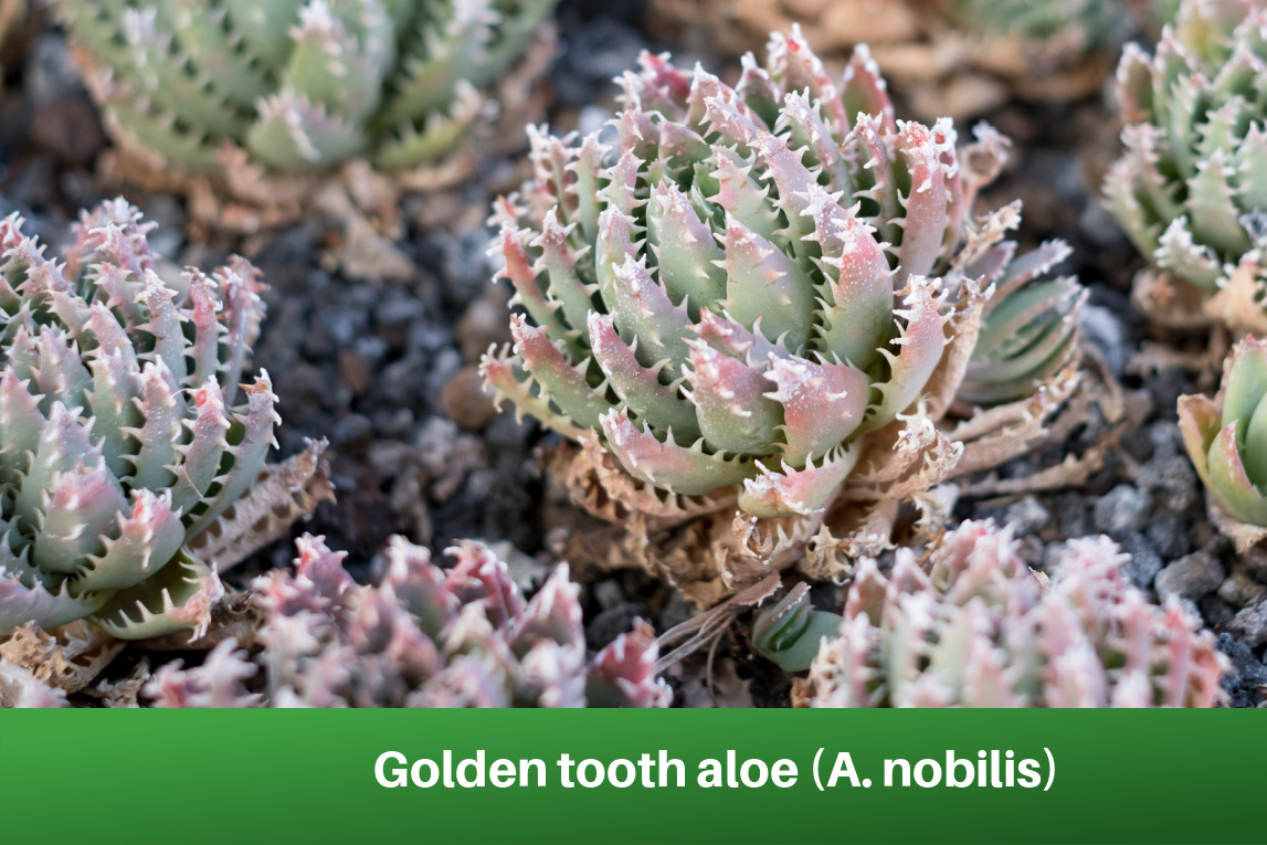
**Question:** Depth to the surface at [324, 194], please.
**Answer:** 53.1 cm

**Question:** What's the camera depth reading for the pink-tinged leaf seen at [637, 298]?
**Answer:** 41.3 cm

**Question:** Length of the straight line joining the surface at [14, 305] and the pink-tinged leaf seen at [637, 298]?
**Answer:** 12.2 cm

**Question:** Roughly how far is the surface at [84, 342] from the surface at [324, 194] in the actual scene?
**Answer:** 11.8 cm

**Question:** What's the range from the camera to the surface at [159, 337]?
**Answer:** 42.3 cm

**Question:** So how far away from us is the surface at [84, 342] in this picture?
**Answer:** 42.2 cm

**Question:** Range to the surface at [14, 305]?
**Answer:** 42.5 cm

